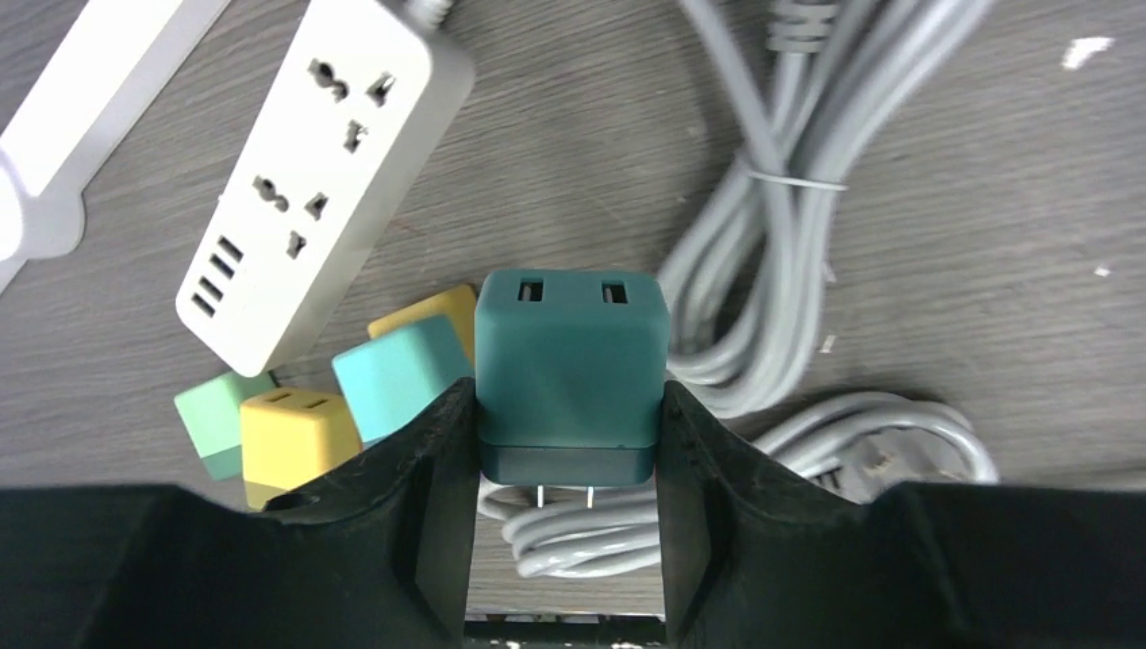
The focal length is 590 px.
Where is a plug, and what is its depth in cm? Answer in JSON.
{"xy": [570, 325], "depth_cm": 11.8}
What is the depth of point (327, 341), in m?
0.264
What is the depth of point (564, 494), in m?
0.245
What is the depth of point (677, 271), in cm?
18.5
